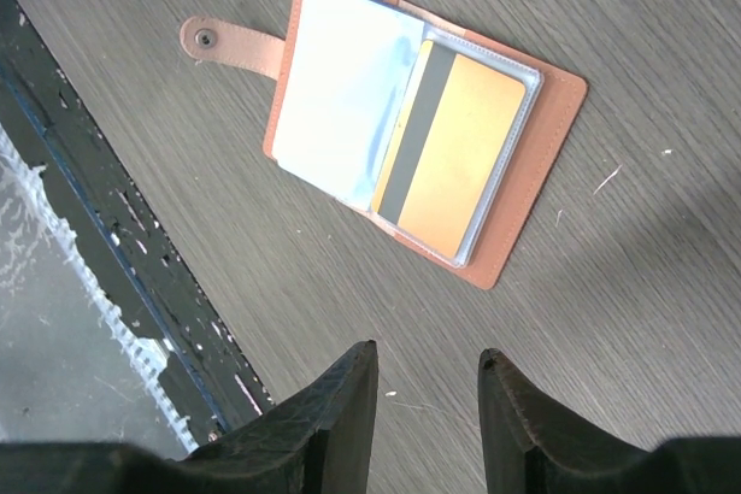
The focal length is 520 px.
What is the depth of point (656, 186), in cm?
20.9
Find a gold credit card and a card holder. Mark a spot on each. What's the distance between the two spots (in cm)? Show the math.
Gold credit card: at (462, 101), depth ≈ 22.7 cm
Card holder: at (475, 262), depth ≈ 25.4 cm
Offset across the image ≈ 6.9 cm
Depth offset = 25.4 − 22.7 = 2.7 cm
Straight-line distance = √(offset across the image² + depth offset²) = √(6.9² + 2.7²) = 7.4 cm
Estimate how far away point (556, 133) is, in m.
0.220
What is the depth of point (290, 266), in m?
0.322
